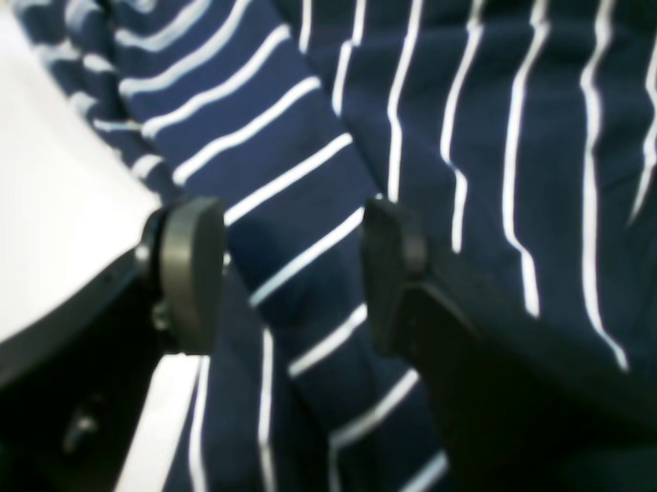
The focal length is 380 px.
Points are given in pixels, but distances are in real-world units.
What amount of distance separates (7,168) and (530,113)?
25.1cm

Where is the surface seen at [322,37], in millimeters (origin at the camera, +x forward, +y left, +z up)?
(181, 3, 100)

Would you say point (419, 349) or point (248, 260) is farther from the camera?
point (248, 260)

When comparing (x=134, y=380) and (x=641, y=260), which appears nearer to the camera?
(x=134, y=380)

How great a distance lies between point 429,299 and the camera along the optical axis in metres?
0.078

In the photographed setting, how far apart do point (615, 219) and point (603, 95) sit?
0.054 metres

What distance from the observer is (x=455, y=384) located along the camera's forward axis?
0.243ft

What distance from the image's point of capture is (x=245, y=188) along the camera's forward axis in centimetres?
15.7

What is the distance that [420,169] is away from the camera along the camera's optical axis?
164 millimetres

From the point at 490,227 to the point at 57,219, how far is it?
0.649 ft

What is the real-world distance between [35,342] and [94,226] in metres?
0.136

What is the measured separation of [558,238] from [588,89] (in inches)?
2.65

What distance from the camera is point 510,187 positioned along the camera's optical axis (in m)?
0.163

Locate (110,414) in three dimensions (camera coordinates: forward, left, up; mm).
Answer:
(67, 41, -32)

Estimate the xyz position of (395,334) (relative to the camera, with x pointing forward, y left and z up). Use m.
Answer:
(0.090, -0.015, -0.021)

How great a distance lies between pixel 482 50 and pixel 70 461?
20.1 cm

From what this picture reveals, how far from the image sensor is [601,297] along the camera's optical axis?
15.4cm

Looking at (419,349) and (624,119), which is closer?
(419,349)

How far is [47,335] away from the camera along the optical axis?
0.185 ft

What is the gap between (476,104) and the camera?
0.566 ft

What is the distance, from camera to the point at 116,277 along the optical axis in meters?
0.074
